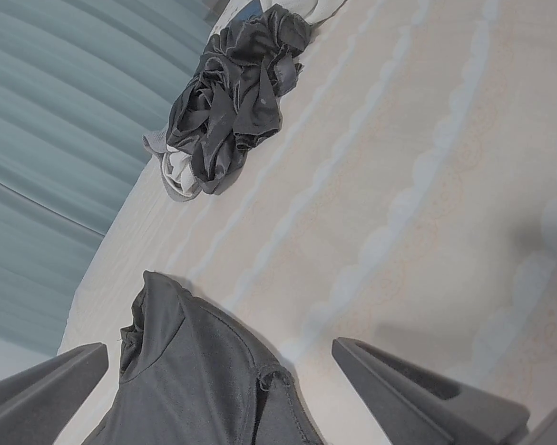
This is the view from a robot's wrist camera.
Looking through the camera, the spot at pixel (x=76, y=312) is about 79.7 centimeters away.
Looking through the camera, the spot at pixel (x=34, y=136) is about 90.6 centimeters away.
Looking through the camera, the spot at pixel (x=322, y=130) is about 22.8 centimeters away.
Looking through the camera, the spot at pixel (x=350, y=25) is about 27.9 centimeters away.
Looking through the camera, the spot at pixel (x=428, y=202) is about 13.5 centimeters away.
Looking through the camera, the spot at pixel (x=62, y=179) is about 108.9 centimeters away.
